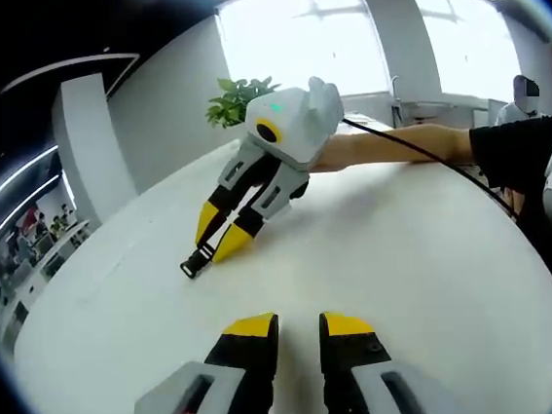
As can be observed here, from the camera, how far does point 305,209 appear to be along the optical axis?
0.848 ft

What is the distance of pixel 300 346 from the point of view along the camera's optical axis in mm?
106

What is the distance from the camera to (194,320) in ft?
0.475

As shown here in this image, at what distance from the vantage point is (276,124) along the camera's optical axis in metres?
0.155

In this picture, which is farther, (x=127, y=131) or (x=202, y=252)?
(x=127, y=131)

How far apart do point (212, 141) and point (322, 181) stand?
2.271 m

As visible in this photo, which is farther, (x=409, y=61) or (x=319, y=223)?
(x=409, y=61)

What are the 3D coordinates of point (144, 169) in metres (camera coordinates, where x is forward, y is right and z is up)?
(2.533, -1.900, 0.557)

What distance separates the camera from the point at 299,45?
1.743 meters

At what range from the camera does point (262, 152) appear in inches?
8.33

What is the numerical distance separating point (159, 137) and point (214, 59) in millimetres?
1200

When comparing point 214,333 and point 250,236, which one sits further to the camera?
point 250,236

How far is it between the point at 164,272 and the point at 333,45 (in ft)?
8.033

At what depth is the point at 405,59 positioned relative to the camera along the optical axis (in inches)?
57.66

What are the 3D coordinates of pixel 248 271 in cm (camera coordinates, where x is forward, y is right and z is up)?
(18.6, -2.6, -5.9)

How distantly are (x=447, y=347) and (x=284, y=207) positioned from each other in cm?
18.0

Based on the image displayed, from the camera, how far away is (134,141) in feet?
7.686
